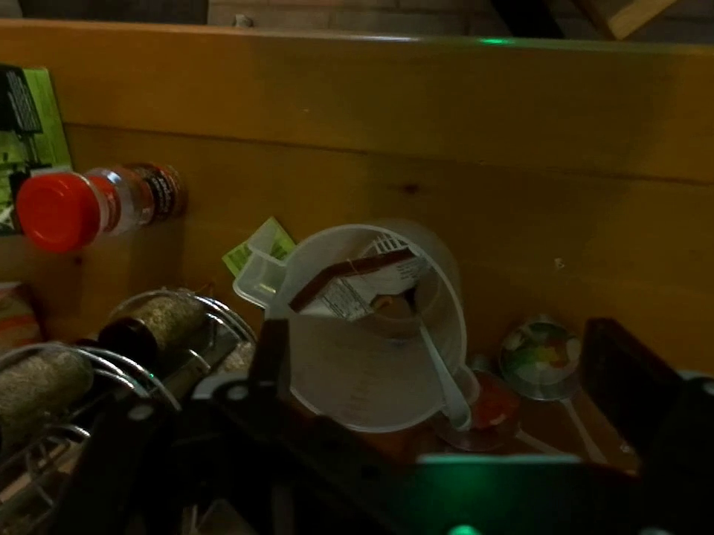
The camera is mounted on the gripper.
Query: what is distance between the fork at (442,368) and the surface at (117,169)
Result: ~28.6 cm
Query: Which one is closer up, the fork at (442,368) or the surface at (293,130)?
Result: the fork at (442,368)
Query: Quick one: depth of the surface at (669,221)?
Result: ~39.0 cm
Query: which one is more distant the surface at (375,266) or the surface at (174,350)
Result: the surface at (174,350)
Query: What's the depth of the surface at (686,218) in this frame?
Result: ~38.7 cm
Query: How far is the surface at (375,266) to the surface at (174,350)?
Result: ~18.7 cm
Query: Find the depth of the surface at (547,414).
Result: ~44.4 cm
